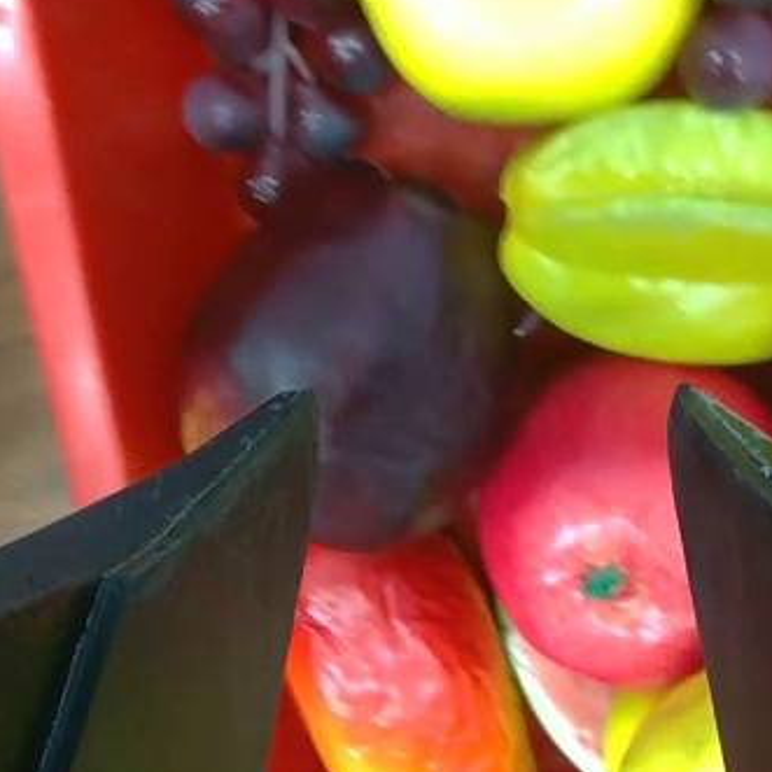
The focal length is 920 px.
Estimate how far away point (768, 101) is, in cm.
19.0
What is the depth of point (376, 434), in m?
0.186
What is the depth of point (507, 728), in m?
0.242
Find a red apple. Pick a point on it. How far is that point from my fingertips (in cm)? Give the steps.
Where the fingertips would meet: pixel (490, 407), depth ≈ 14.9 cm
Red apple: pixel (577, 516), depth ≈ 19.1 cm
Ahead = object depth - fingertip depth = 19.1 - 14.9 = 4.2 cm
Right of the fingertips ≈ 1.8 cm
Down from the fingertips ≈ 2.8 cm
Straight-line distance = √(ahead² + right² + down²) = √(4.2² + 1.8² + 2.8²) = 5.4 cm
